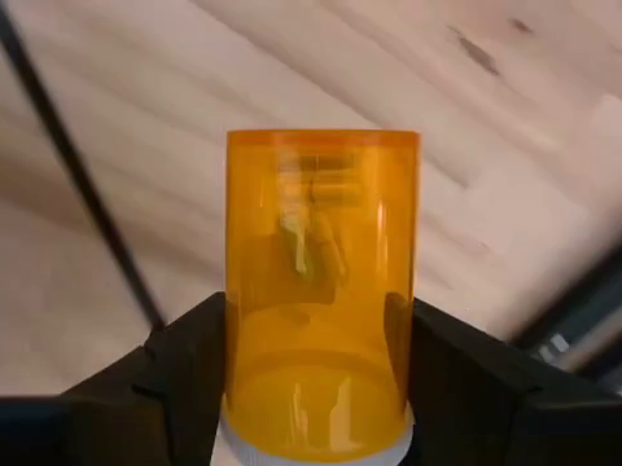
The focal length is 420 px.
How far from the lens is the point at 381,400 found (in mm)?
85

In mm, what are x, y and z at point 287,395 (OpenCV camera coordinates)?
(-5, 31, 81)

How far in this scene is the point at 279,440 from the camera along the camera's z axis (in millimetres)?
81

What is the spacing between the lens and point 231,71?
0.670 feet

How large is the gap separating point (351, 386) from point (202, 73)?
17.4 cm

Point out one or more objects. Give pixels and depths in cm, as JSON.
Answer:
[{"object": "orange bottle", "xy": [320, 277], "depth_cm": 8.3}]

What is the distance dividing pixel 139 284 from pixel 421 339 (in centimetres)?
21.4

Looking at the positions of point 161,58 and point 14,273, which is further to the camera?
point 14,273

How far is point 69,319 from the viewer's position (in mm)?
269

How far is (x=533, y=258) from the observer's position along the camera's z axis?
263 mm

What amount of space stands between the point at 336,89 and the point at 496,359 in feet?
0.552

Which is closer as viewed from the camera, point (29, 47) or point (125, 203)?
point (29, 47)

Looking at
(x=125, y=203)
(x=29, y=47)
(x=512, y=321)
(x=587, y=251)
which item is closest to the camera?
(x=29, y=47)

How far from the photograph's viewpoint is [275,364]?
0.082m

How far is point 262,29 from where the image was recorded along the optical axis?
0.197 meters

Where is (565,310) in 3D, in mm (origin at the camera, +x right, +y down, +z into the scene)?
(156, 47, 271)

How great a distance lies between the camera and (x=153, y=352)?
0.228ft

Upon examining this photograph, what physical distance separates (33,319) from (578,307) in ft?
1.145
